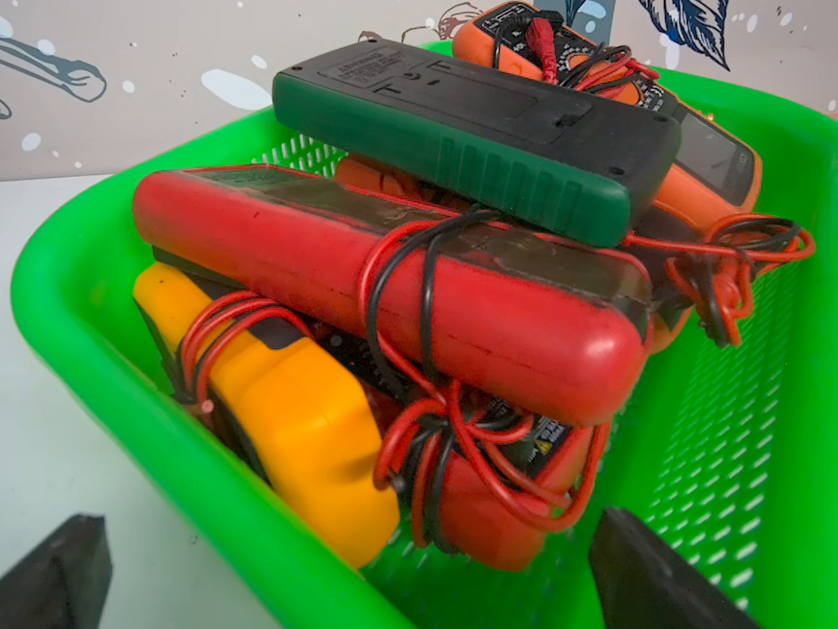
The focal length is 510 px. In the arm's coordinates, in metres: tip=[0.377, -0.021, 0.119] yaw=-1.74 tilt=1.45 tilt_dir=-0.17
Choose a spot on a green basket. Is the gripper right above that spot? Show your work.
Green basket: at (746, 457)
Where the gripper would land: (352, 575)
Gap right in the picture ~ 0.115 m
Gap up in the picture ~ 0.040 m
Picture right, in the arm's axes = (cos(yaw), sin(yaw)) = (cos(-1.74), sin(-1.74)) = (-0.168, -0.986)
Picture up, in the arm's axes = (-sin(yaw), cos(yaw)) = (0.986, -0.168)
Move = gap right * picture right + gap up * picture up = 0.115 * (-0.168, -0.986) + 0.040 * (0.986, -0.168) = (0.020, -0.120) m
New position = tip + move = (0.377, -0.021) + (0.020, -0.120) = (0.397, -0.141) m
Distance to move = sqrt(0.020**2 + (-0.120)**2) = 0.122 m
Lined up (within 0.02 m)? 0.122 >= 0.02, so no
